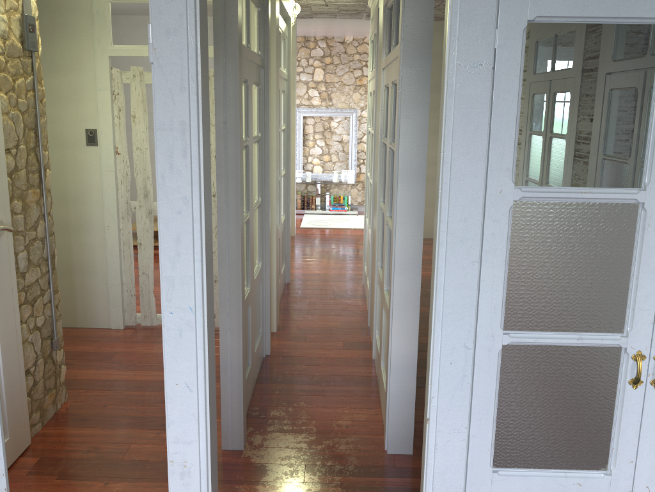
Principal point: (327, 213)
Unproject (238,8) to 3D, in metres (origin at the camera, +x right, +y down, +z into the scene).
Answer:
(-0.42, -0.97, 2.67)

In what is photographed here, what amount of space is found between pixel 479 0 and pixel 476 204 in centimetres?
54

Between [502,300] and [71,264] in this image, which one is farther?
[71,264]

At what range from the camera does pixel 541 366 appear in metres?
1.69

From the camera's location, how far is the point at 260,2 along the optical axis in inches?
145

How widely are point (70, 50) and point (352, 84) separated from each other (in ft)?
19.8

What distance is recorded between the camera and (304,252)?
7227mm

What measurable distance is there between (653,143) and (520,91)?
15.5 inches

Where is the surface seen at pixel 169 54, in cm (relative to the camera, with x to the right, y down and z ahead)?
(-43, -43, 152)

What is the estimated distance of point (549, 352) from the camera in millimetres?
1684

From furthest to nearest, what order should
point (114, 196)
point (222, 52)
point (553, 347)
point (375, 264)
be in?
1. point (114, 196)
2. point (375, 264)
3. point (222, 52)
4. point (553, 347)

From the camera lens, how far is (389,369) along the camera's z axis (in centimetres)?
300

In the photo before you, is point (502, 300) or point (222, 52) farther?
point (222, 52)

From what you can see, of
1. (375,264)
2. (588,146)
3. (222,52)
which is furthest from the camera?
(375,264)

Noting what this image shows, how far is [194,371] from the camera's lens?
1.69m

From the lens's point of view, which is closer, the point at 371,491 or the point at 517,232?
the point at 517,232

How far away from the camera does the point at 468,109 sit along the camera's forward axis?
153 cm

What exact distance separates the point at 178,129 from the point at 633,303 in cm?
139

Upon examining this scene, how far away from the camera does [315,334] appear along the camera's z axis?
183 inches

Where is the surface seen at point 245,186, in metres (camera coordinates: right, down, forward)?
(-0.48, -0.16, 3.36)

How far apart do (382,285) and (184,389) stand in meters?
2.06

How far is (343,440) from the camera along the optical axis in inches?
125

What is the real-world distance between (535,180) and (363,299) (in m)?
4.02
